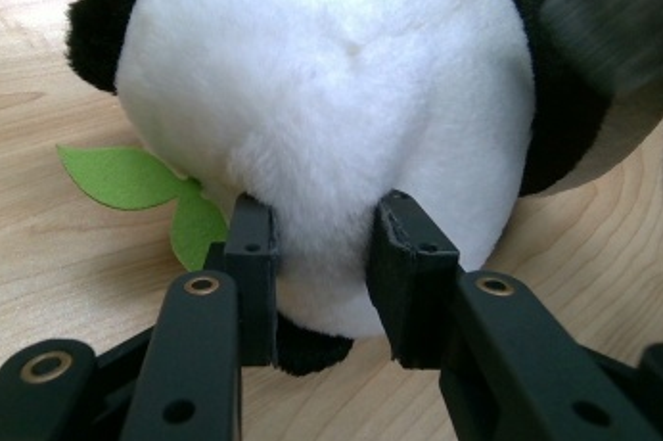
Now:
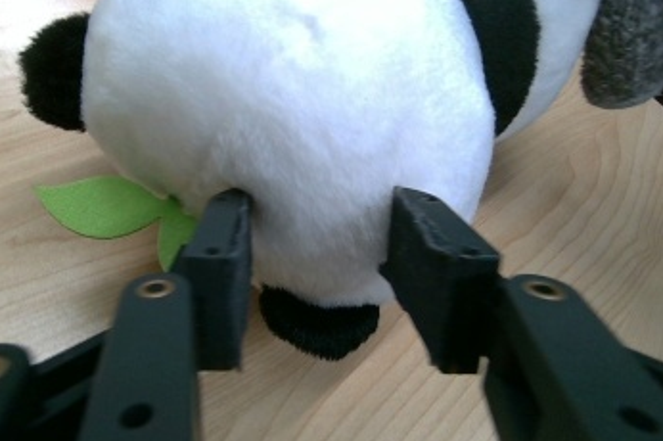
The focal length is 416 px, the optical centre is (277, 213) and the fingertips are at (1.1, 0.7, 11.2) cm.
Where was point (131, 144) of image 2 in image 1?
[157, 128]
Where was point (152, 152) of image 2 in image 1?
[176, 141]
